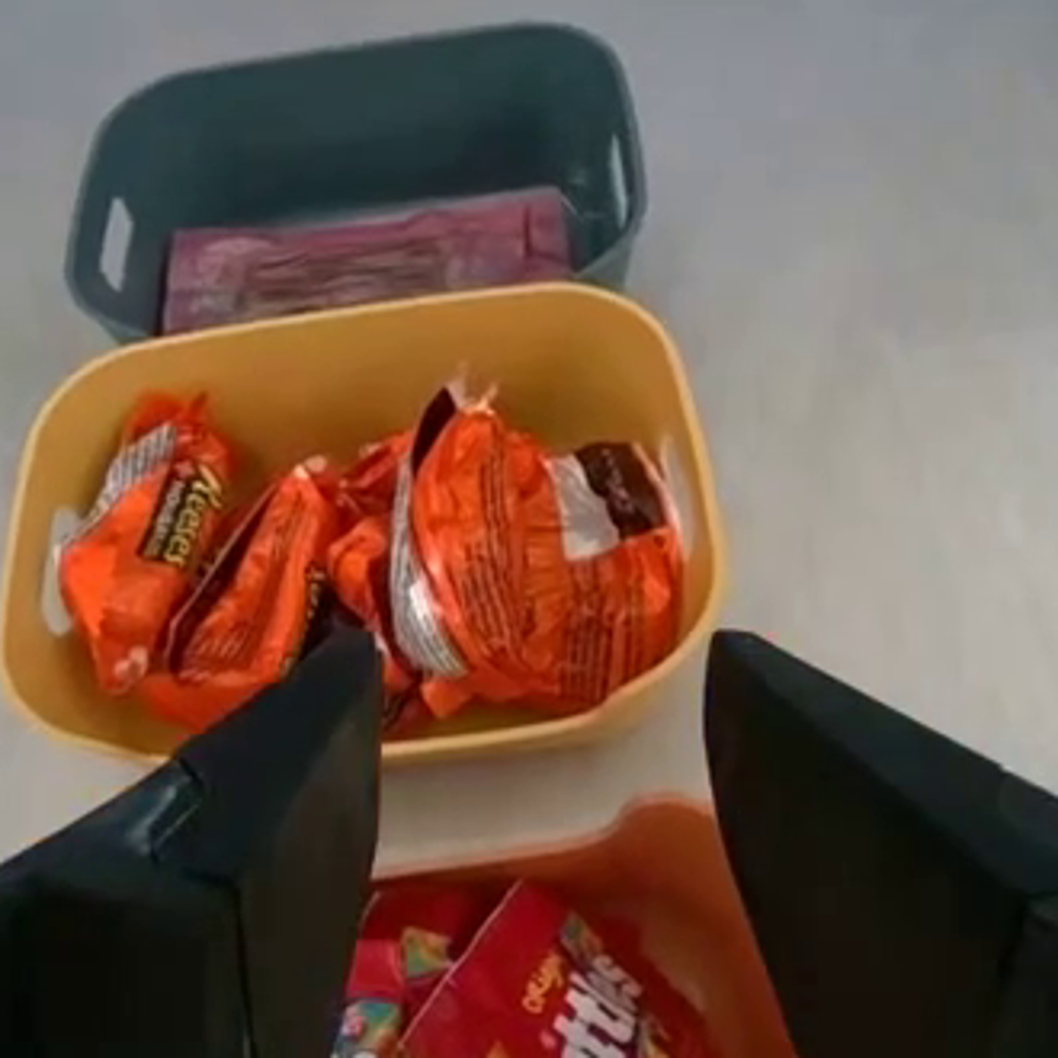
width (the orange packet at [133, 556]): 0.03 m.
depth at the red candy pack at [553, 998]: 0.18 m.
